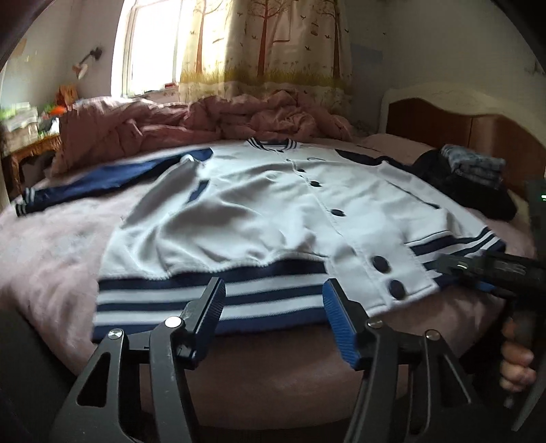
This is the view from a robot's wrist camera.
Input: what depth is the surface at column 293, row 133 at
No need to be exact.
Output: 81 centimeters
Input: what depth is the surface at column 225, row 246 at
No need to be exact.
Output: 18 centimeters
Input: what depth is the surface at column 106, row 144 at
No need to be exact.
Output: 55 centimeters
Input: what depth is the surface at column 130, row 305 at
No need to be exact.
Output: 11 centimeters
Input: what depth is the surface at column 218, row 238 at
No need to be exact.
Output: 19 centimeters
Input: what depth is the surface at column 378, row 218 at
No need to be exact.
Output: 23 centimeters
